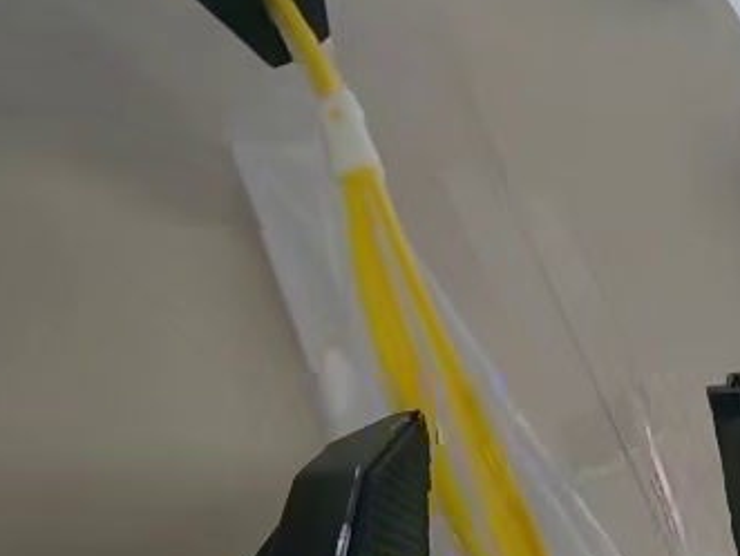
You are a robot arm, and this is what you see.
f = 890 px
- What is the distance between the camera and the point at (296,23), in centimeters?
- 15.3 centimeters
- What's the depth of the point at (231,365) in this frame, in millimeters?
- 177 millimeters
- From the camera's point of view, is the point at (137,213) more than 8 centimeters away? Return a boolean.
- True
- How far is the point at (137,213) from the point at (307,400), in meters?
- 0.050 meters
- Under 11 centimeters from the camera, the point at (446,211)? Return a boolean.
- False
